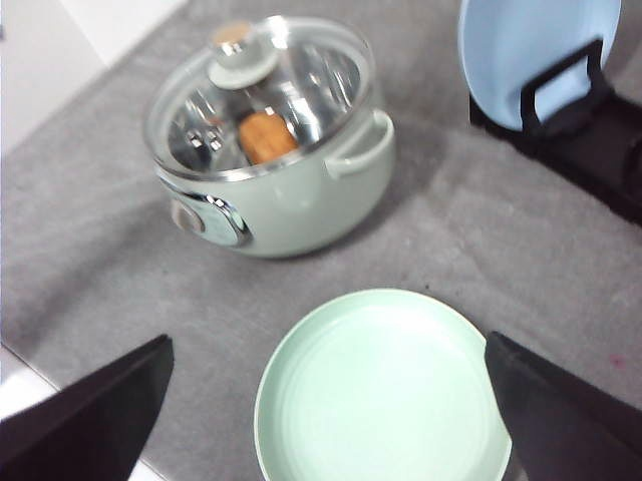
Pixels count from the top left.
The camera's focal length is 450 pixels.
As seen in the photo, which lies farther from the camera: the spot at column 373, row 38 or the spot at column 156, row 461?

the spot at column 373, row 38

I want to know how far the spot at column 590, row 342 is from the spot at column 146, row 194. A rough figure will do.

about 21 in

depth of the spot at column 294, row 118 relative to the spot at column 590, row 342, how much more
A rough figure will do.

about 7 in

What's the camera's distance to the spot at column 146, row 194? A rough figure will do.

about 24 in

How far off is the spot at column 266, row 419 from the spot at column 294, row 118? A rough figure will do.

about 13 in

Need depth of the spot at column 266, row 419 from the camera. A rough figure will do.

about 15 in

